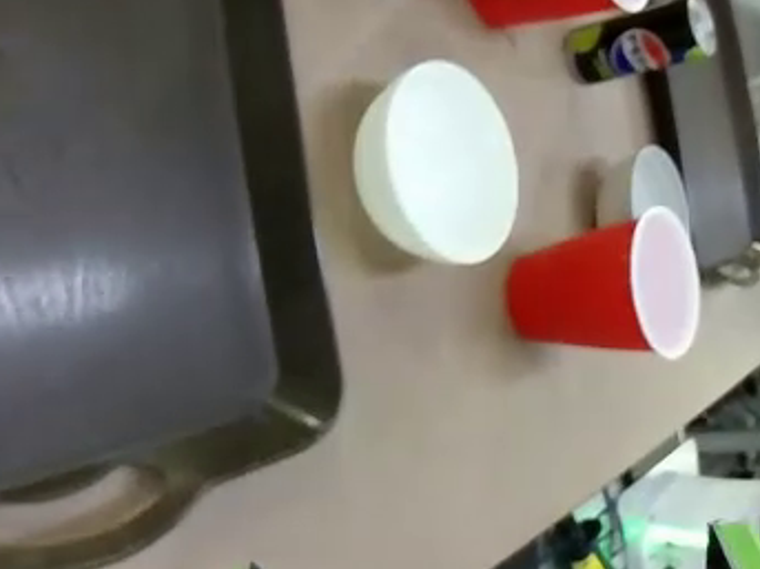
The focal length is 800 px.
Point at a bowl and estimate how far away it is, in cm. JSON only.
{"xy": [437, 162], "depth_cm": 44.2}
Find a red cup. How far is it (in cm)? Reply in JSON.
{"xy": [614, 286], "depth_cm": 46.4}
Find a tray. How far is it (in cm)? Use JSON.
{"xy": [23, 107], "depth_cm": 29.5}
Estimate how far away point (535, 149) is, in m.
0.584
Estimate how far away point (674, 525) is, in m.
0.940
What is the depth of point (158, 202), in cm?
34.5
